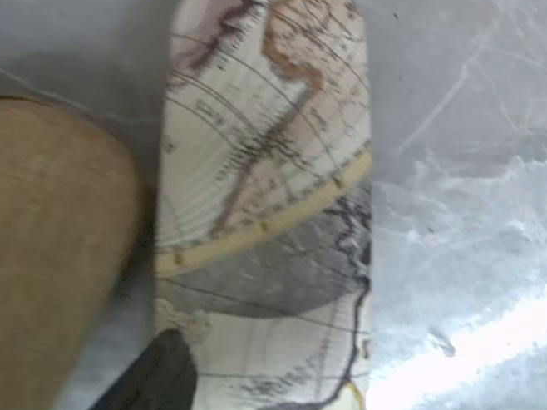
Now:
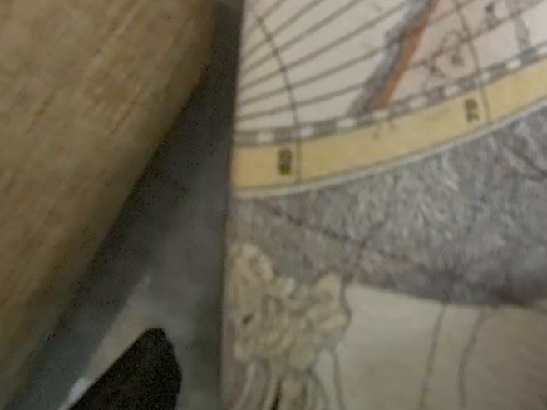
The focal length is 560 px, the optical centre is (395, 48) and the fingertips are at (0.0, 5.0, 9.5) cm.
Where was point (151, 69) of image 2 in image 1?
[118, 234]
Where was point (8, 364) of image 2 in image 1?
[55, 408]
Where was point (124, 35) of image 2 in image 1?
[104, 221]
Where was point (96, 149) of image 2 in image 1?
[95, 281]
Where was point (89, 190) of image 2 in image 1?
[92, 304]
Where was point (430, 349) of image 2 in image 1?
[248, 339]
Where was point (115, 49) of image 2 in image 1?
[100, 229]
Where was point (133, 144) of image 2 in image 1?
[111, 274]
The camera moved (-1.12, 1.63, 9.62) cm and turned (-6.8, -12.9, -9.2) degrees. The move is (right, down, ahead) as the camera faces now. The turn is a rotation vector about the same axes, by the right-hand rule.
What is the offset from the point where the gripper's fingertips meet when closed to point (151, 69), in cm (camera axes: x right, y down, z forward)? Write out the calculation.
Same point in image 1: (118, 234)
Lens distortion: small
Corrected for the turn = (118, 234) rotated by (6.8, 12.9, 9.2) degrees = (248, 119)
Disparity in x = 248 - 151 = 97 px
Pixels from centre = 248 - 395 = -147 px
Depth = (focal length * move right - pixels from centre * move ahead) / disparity = (560 * (-1.12) - (-147) * 9.62) / 97 = (-627.2 - (-1414.14)) / 97 = 786.94 / 97 = 8.1 cm
Right of the camera = (x - centre x) * depth / focal length = (151 - 395) * 8.1 / 560 = -3.5 cm
Down from the camera = (y - centre y) * depth / focal length = (69 - 48) * 8.1 / 560 = 0.3 cm
Offset = (right, down, depth) - fingertips = (-3.5, 0.3, 8.1) - (0.0, 5.0, 9.5) = (-3.5, -4.7, -1.4) cm
Would closing now pinch that exact spot? no
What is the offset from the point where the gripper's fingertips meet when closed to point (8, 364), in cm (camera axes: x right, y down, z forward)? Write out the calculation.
Same point in image 1: (55, 408)
Lens distortion: small
Corrected for the turn = (55, 408) rotated by (6.8, 12.9, 9.2) degrees = (184, 250)
Disparity in x = 184 - 8 = 176 px
Pixels from centre = 184 - 395 = -211 px
Depth = (focal length * move right - pixels from centre * move ahead) / disparity = (560 * (-1.12) - (-211) * 9.62) / 176 = (-627.2 - (-2029.82)) / 176 = 1402.62 / 176 = 8.0 cm
Right of the camera: about -5.5 cm
Down from the camera: about 4.2 cm
Offset = (right, down, depth) - fingertips = (-5.5, 4.2, 8.0) - (0.0, 5.0, 9.5) = (-5.5, -0.8, -1.5) cm
Would closing now pinch that exact spot? no
